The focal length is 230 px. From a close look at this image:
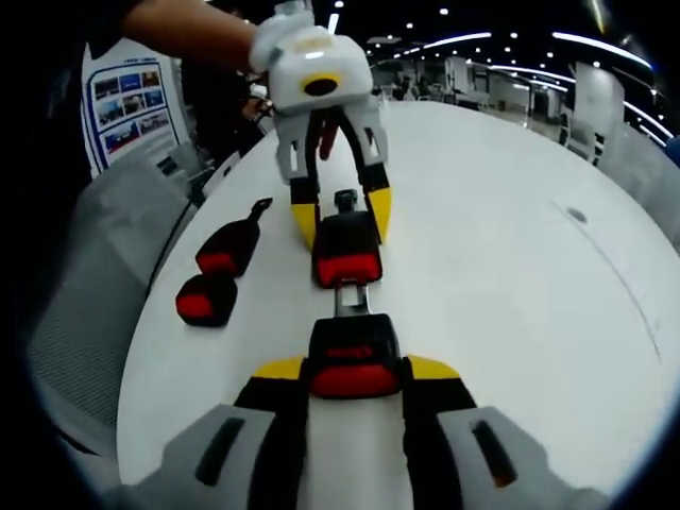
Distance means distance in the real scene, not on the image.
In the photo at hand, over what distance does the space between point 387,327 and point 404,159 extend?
1.076 feet

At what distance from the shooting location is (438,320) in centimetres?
14.1

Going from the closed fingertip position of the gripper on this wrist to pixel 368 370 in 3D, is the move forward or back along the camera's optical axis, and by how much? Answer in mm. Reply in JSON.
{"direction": "back", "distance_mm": 26}

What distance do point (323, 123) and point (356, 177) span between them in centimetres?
13.6

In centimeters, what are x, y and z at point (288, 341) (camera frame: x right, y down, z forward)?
(-4.1, 5.6, 14.5)

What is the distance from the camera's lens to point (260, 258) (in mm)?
215

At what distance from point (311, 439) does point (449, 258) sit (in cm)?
17.1

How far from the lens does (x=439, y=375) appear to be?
79 millimetres

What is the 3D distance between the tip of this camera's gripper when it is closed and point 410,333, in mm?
42

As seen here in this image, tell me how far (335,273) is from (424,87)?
6.255 metres

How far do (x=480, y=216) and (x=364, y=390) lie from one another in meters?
0.215

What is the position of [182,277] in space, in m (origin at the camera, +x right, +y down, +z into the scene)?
(-0.197, 0.020, 0.214)

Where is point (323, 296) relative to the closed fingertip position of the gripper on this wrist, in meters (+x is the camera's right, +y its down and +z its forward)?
(-0.023, -0.034, 0.044)

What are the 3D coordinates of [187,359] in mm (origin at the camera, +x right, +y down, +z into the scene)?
(-133, 82, 137)

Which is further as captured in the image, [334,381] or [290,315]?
[290,315]

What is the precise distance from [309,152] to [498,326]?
0.200m

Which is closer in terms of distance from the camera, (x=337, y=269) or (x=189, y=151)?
(x=337, y=269)

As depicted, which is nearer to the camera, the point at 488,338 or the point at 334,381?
the point at 334,381

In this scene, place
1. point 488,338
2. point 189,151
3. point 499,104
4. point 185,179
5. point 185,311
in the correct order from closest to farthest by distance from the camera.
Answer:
point 488,338, point 185,311, point 185,179, point 189,151, point 499,104

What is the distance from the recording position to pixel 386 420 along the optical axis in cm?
10.0

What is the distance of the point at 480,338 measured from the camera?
0.124m

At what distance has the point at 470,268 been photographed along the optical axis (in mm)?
168

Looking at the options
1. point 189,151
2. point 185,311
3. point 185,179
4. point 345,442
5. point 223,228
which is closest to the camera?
point 345,442

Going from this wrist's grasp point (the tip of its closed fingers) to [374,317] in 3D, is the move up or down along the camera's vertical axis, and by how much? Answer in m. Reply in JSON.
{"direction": "up", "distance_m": 0.029}

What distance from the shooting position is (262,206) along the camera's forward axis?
29.0 cm

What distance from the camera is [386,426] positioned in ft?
0.320

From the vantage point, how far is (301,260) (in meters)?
0.203
